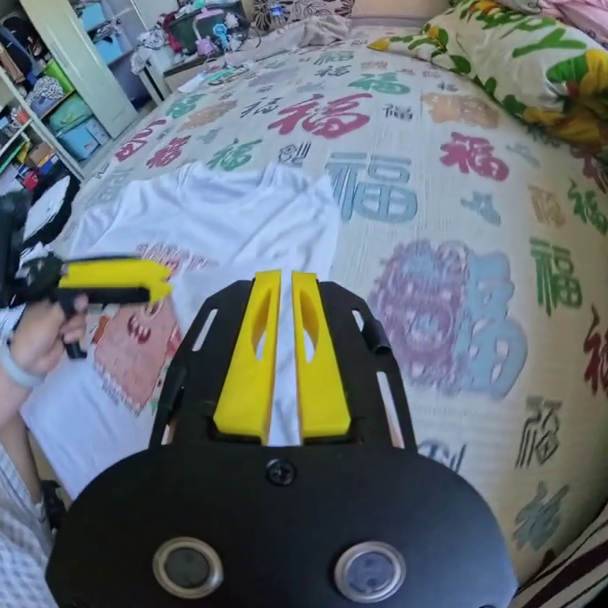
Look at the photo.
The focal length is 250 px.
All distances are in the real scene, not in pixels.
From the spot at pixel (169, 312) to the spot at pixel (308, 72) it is 859 millimeters.
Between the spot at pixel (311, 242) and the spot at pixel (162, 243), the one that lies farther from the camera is the spot at pixel (162, 243).
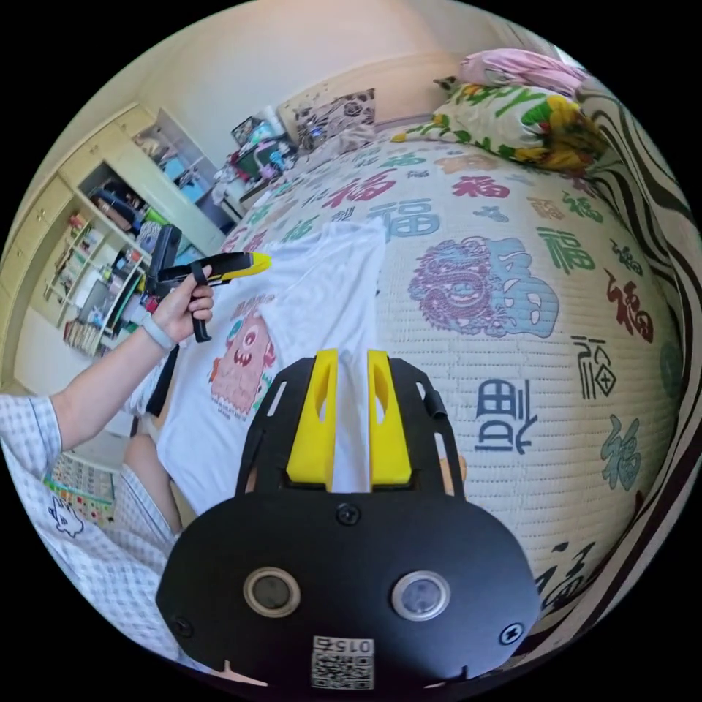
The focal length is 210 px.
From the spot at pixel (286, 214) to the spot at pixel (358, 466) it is 813 millimeters.
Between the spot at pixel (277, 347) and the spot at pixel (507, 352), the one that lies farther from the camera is the spot at pixel (277, 347).
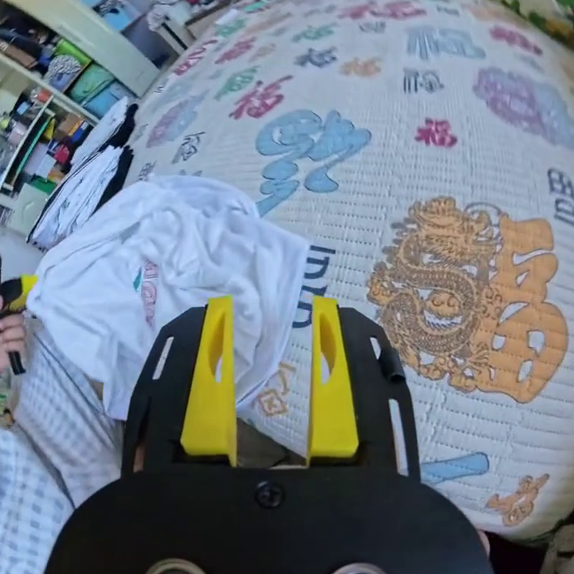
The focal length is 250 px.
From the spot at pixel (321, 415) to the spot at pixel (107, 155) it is 770 millimeters.
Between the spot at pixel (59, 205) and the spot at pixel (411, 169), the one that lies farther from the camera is the spot at pixel (59, 205).
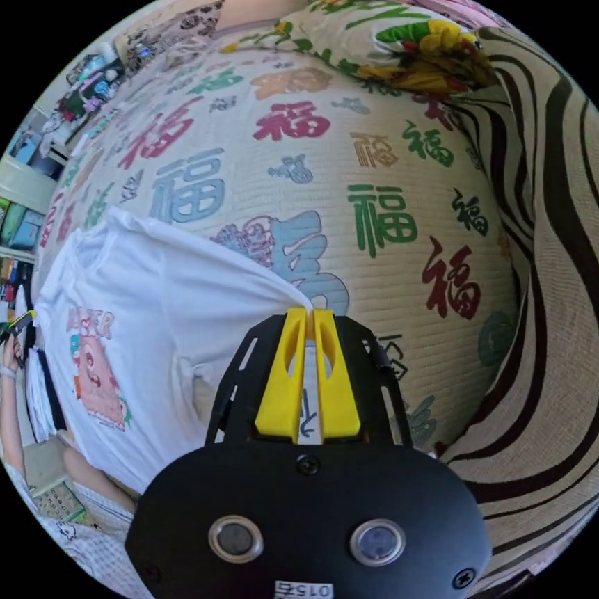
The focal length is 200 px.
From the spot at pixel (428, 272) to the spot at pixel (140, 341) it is 439 millimeters.
